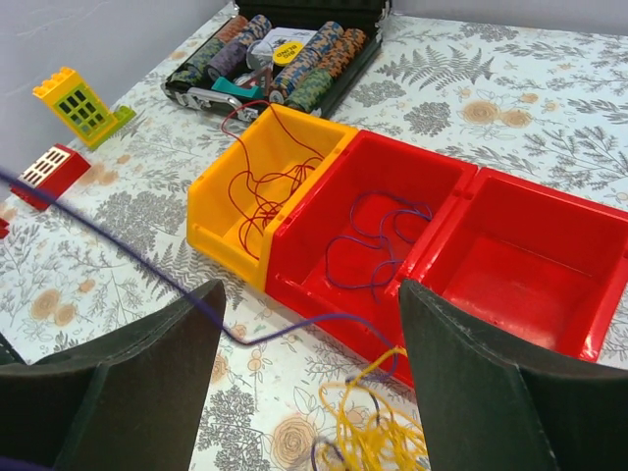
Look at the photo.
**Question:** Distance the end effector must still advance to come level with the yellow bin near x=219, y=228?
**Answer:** 203 millimetres

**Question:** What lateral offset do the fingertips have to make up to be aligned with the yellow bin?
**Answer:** 105 millimetres left

